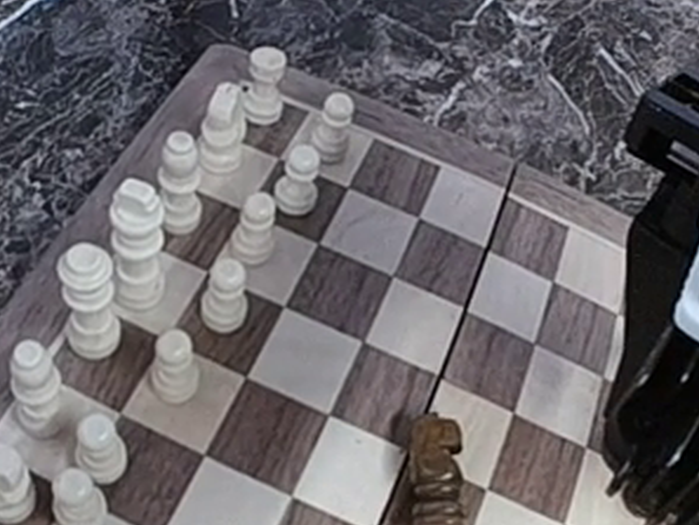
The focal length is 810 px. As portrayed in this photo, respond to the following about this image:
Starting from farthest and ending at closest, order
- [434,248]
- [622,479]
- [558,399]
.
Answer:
[434,248] > [558,399] > [622,479]

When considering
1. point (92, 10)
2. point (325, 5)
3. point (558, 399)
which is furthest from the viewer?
point (325, 5)

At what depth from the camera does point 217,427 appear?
0.249 metres

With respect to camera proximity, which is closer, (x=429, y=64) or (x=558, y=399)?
(x=558, y=399)

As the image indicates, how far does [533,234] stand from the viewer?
1.056ft

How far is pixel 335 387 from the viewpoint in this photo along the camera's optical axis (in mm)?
265

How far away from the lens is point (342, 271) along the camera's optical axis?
0.292 metres

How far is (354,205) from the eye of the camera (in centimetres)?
31.1

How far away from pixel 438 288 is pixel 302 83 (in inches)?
4.42

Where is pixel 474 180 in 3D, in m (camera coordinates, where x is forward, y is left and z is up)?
(0.332, -0.052, 0.034)

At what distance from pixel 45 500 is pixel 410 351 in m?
0.131

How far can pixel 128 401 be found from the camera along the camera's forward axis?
248 millimetres

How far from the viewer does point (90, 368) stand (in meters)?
0.251

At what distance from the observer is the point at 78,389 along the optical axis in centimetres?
24.7

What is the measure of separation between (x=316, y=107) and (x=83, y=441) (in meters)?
0.181

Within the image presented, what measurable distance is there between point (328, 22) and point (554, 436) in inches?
9.67

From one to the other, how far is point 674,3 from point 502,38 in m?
0.162

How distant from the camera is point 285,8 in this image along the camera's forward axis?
41.2cm

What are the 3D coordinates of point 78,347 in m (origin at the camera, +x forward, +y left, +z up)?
(0.248, 0.087, -0.027)

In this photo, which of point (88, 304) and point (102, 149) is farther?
point (102, 149)

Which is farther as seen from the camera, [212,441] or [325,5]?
[325,5]

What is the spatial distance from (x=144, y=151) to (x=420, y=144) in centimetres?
11.3

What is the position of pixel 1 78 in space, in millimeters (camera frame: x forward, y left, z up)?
(348, 161, 88)
